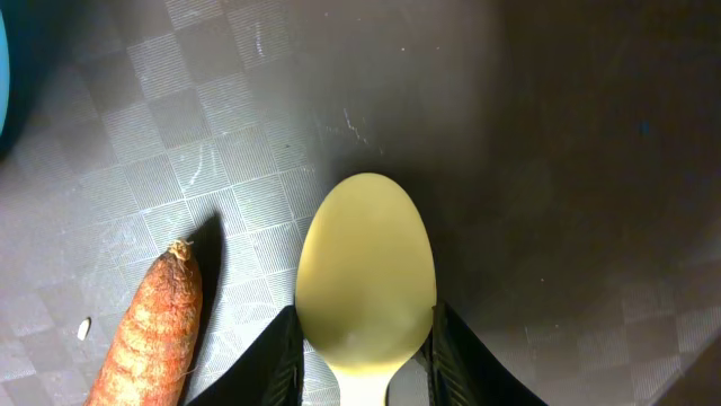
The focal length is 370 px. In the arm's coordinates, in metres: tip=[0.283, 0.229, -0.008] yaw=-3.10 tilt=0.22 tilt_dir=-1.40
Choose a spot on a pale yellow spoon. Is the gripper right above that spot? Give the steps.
Pale yellow spoon: pixel (365, 271)
Where the gripper would land: (356, 335)
Error right in the image: about 0.002 m
Error up in the image: about 0.020 m
Image right, in the arm's axes = (cos(yaw), sin(yaw)) = (cos(-3.10), sin(-3.10)) = (-0.999, -0.042)
Image up, in the arm's axes = (-sin(yaw), cos(yaw)) = (0.042, -0.999)
Move = error right * image right + error up * image up = 0.002 * (-0.999, -0.042) + 0.020 * (0.042, -0.999) = (-0.001, -0.020) m
Target = tip + move = (0.283, 0.229) + (-0.001, -0.020) = (0.282, 0.209) m
Length of the move = sqrt((-0.001)^2 + (-0.020)^2) = 0.02002 m
Lined up (within 0.02 m)? 0.02002 >= 0.02, so no
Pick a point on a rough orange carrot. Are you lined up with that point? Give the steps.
Rough orange carrot: pixel (152, 331)
Where the gripper would land: (356, 335)
Error right in the image: about -0.045 m
Error up in the image: about 0.009 m
Image right, in the arm's axes = (cos(yaw), sin(yaw)) = (cos(-3.10), sin(-3.10)) = (-0.999, -0.042)
Image up, in the arm's axes = (-sin(yaw), cos(yaw)) = (0.042, -0.999)
Move = error right * image right + error up * image up = -0.045 * (-0.999, -0.042) + 0.009 * (0.042, -0.999) = (0.045, -0.007) m
Target = tip + move = (0.283, 0.229) + (0.045, -0.007) = (0.328, 0.222) m
Length of the move = sqrt(0.045^2 + (-0.007)^2) = 0.046 m
Lined up (within 0.02 m)? 0.046 >= 0.02, so no
